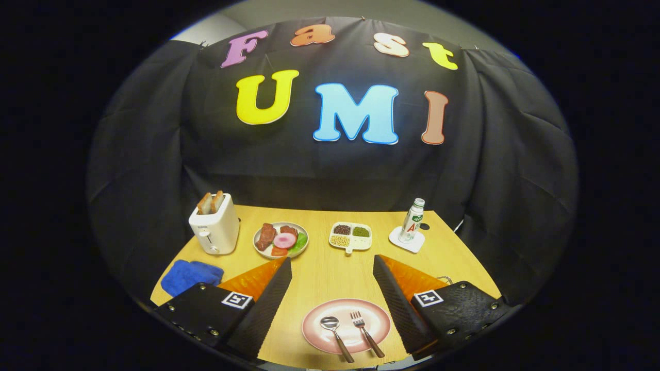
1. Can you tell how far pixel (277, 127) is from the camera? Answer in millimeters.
The depth of pixel (277, 127) is 571 mm.
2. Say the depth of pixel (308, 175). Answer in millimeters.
The camera sees pixel (308, 175) at a depth of 674 mm.
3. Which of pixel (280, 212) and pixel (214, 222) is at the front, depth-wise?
In this photo, of pixel (280, 212) and pixel (214, 222), the one closer to the camera is pixel (214, 222).
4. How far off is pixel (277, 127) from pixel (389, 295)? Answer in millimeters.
A string stretched from pixel (389, 295) to pixel (277, 127) would measure 651 mm.
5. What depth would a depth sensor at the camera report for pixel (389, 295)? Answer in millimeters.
From the viewpoint of this photo, pixel (389, 295) is 87 mm away.
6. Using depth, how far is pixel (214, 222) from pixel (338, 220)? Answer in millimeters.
The direct distance between pixel (214, 222) and pixel (338, 220) works out to 500 mm.
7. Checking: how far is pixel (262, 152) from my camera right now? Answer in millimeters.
The distance between the camera and pixel (262, 152) comes out to 607 mm.
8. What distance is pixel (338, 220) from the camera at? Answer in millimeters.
Pixel (338, 220) is at a depth of 708 mm.
